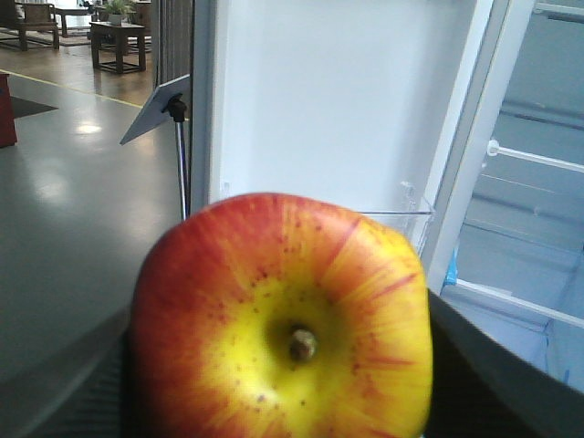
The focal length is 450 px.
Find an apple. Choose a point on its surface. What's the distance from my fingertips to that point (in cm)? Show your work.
Where the fingertips would meet: pixel (292, 316), depth ≈ 12.0 cm
Apple: pixel (284, 319), depth ≈ 9.0 cm
Ahead = object depth − fingertip depth = 9.0 − 12.0 = -3.0 cm
Right of the fingertips ≈ -0.2 cm
Down from the fingertips ≈ -0.7 cm
Distance = √(ahead² + right² + down²) = √((-3.0)² + (-0.2)² + (-0.7)²) = 3.1 cm
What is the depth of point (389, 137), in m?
0.609
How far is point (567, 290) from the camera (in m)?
1.182
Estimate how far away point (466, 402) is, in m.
0.069
